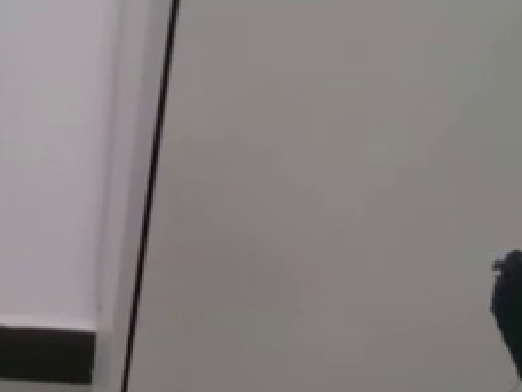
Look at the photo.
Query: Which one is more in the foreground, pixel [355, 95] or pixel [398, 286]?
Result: Pixel [355, 95].
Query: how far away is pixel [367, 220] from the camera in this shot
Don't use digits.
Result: Three hundred ninety-three millimetres.
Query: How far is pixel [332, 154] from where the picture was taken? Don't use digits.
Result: Three hundred seventy millimetres.
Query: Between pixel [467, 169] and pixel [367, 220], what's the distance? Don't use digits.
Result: Forty-seven millimetres.
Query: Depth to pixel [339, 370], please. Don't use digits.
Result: Four hundred forty-three millimetres.
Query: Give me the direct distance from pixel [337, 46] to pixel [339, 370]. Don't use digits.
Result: One hundred eighty millimetres.
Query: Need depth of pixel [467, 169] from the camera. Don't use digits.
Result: Three hundred eighty-seven millimetres.
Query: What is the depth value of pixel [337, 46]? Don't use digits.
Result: Three hundred forty-five millimetres.
